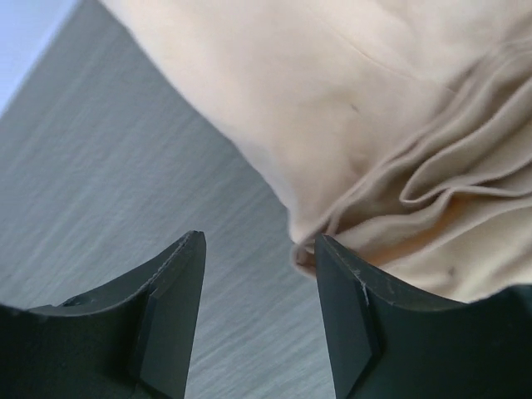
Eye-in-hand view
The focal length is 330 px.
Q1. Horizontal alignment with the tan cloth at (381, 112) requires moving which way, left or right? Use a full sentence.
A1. In the photo, the tan cloth at (381, 112) is found to the right of the gripper.

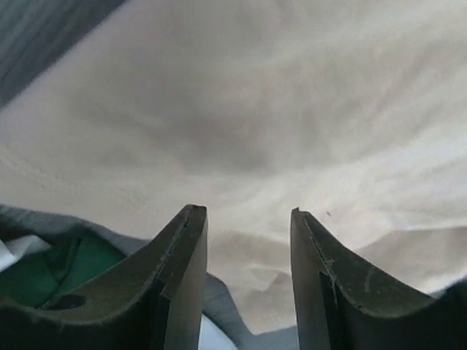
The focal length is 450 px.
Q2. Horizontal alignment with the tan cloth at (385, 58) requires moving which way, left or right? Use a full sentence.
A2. In the photo, the tan cloth at (385, 58) is found to the right of the gripper.

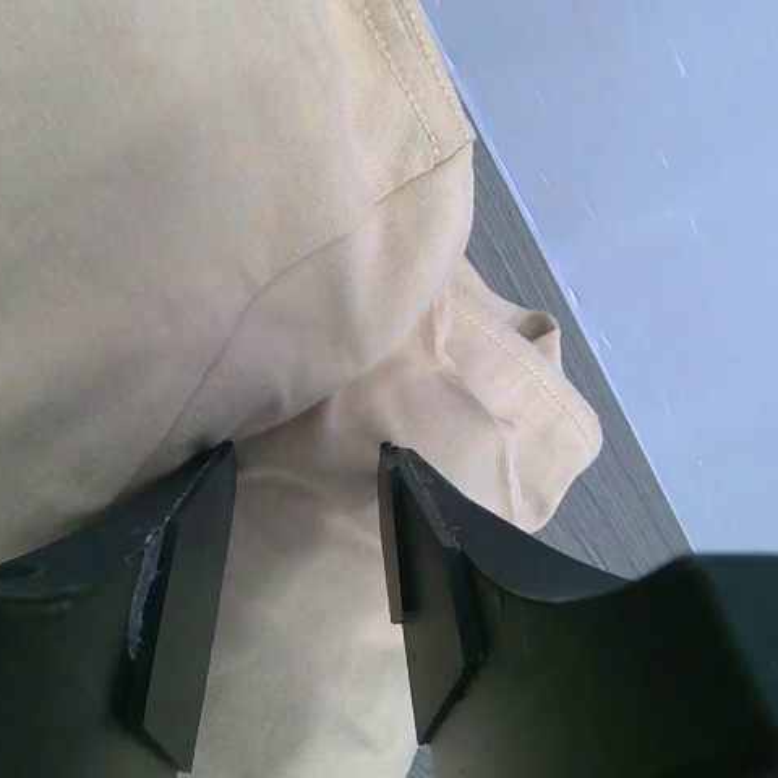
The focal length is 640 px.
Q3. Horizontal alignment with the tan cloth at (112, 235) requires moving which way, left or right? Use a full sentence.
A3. In the photo, the tan cloth at (112, 235) is found to the left of the gripper.

